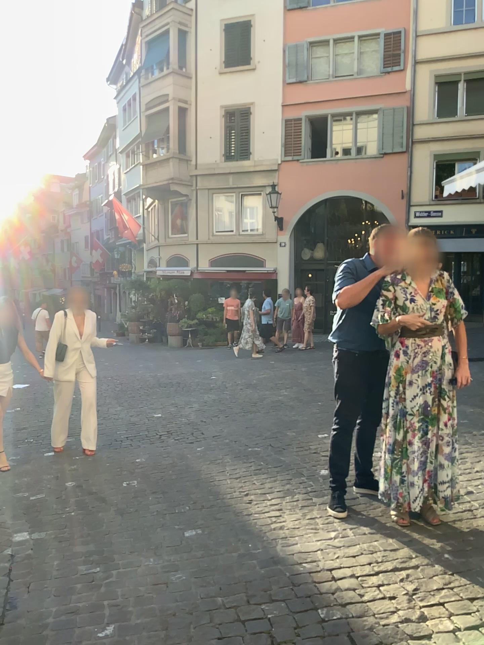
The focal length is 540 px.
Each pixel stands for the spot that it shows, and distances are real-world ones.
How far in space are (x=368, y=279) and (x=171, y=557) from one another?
1945 millimetres

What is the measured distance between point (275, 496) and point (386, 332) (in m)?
1.40

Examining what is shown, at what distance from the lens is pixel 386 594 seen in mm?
2461

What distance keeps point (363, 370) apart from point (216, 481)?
1472mm

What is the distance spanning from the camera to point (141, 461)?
15.4 ft

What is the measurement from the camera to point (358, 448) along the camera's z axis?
3.69m

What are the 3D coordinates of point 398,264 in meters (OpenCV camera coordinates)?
(0.96, -0.31, 3.27)

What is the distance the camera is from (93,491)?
3977 millimetres

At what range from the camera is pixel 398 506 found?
3.21m

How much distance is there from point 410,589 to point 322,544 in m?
0.59

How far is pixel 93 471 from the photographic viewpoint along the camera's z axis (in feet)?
14.7

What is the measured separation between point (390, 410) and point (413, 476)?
0.41 meters

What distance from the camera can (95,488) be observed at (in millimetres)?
4027

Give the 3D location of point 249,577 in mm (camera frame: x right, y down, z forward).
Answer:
(43, 1299, 2658)

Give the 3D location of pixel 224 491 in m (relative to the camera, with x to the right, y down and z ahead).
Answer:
(-0.12, 1.27, 3.87)

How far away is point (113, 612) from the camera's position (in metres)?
2.38

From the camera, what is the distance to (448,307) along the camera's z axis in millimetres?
3211
